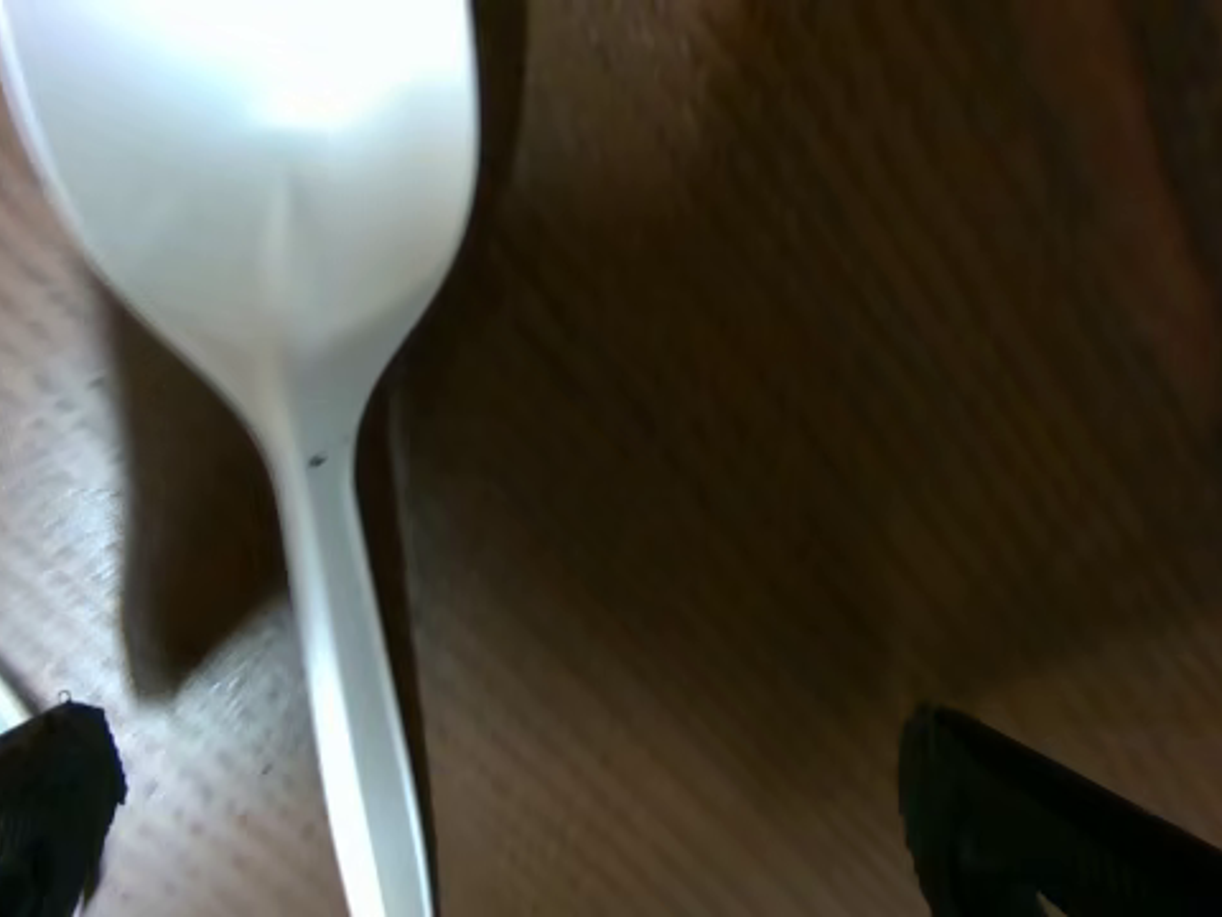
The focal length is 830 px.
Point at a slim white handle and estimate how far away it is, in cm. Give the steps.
Position in the image: (370, 790)
Opposite edges: (309, 690), (391, 676)
Size in pixels = √((391 - 309)² + (690 - 676)²) = 83 px
Real size ≈ 1.1 cm
Distance from the camera = focal length × real size / size in pixels = 830 × 1.1 / 83 = 11.0 cm
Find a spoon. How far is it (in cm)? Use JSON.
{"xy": [250, 128], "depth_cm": 7.4}
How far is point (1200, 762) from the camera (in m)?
0.109
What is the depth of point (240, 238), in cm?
7.9
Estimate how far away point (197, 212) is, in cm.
7.8
